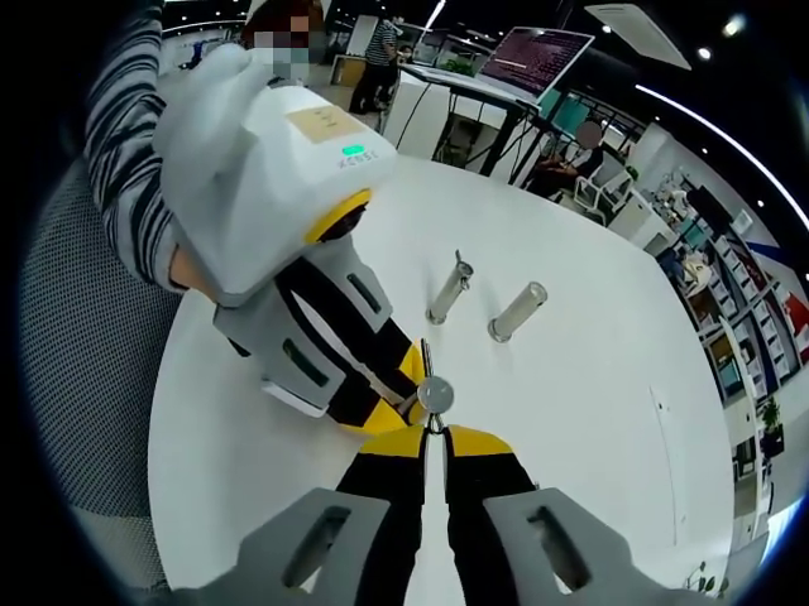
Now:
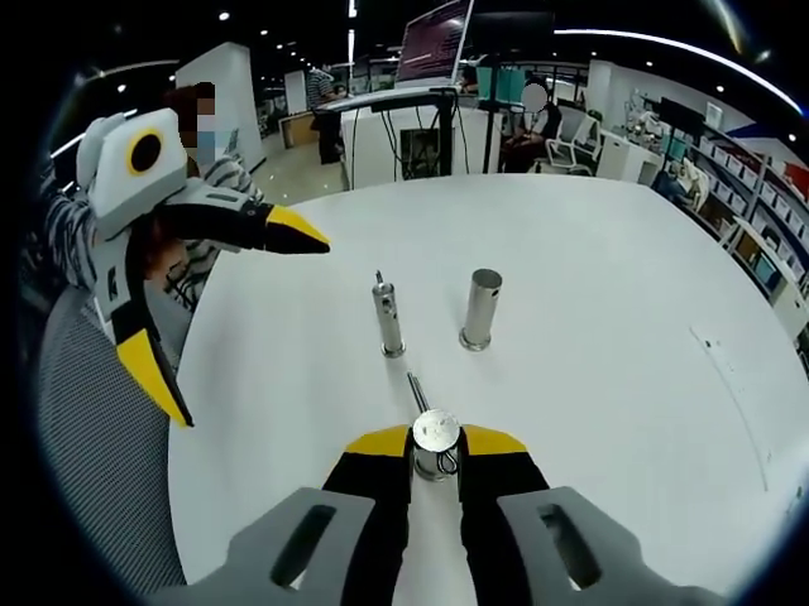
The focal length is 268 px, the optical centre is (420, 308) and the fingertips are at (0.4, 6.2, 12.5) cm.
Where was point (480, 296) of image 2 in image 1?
[527, 301]
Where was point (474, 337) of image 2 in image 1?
[501, 330]
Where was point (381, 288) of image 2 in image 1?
[463, 267]
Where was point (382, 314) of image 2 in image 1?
[451, 286]
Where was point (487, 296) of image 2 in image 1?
[533, 304]
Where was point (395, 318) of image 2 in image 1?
[459, 294]
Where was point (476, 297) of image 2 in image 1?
[522, 301]
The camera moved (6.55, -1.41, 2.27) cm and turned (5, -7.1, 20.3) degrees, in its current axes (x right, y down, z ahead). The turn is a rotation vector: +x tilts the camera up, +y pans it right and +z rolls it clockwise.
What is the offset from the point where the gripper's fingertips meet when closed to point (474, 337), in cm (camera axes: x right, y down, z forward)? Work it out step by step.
Match in image 1: (501, 330)
Lens distortion: small
Without the rotation = (501, 330) rotated by (-5, 7.1, -20.3) degrees = (546, 318)
Shift in x = 546 − 474 = 72 px
Pixels from centre = 546 − 420 = 126 px
Depth = (focal length × move right − pixels from centre × move ahead) / shift = (268 × 6.55 − 126 × 2.27) / 72 = (1755.4 − 286.02) / 72 = 1469.38 / 72 = 20.4 cm
Right of the camera = (x − centre x) × depth / focal length = (474 − 420) × 20.4 / 268 = 4.1 cm
Down from the camera = (y − centre y) × depth / focal length = (337 − 308) × 20.4 / 268 = 2.2 cm
From the fingertips = (right, down, depth) − fingertips = (4.1, 2.2, 20.4) − (0.4, 6.2, 12.5) = (3.7, -4.0, 7.9) cm
Between the fingers? no
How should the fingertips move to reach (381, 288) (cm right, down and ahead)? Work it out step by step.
Match in image 1: (463, 267)
Lens distortion: small
Without the rotation = (463, 267) rotated by (-5, 7.1, -20.3) degrees = (483, 271)
Shift in x = 483 − 381 = 102 px
Pixels from centre = 483 − 420 = 63 px
Depth = (focal length × move right − pixels from centre × move ahead) / shift = (268 × 6.55 − 63 × 2.27) / 102 = (1755.4 − 143.01) / 102 = 1612.39 / 102 = 15.8 cm
Right of the camera = (x − centre x) × depth / focal length = (381 − 420) × 15.8 / 268 = -2.3 cm
Down from the camera = (y − centre y) × depth / focal length = (288 − 308) × 15.8 / 268 = -1.2 cm
From the fingertips = (right, down, depth) − fingertips = (-2.3, -1.2, 15.8) − (0.4, 6.2, 12.5) = (-2.7, -7.4, 3.3) cm
Between the fingers? no
